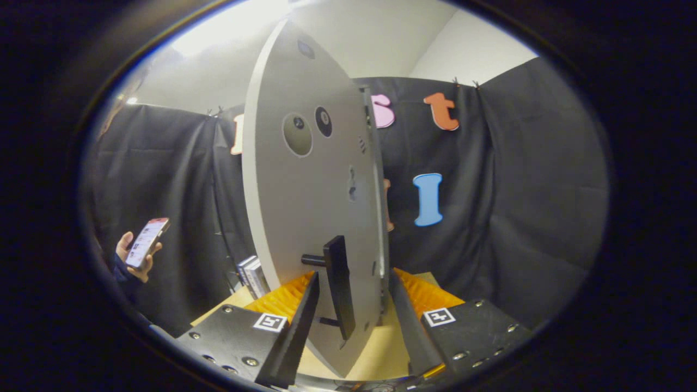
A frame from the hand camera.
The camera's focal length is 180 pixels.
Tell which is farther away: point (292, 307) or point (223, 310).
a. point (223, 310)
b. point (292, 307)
b. point (292, 307)
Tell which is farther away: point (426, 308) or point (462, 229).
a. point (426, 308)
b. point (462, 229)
b. point (462, 229)
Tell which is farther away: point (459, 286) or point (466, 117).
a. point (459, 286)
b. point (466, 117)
a. point (459, 286)
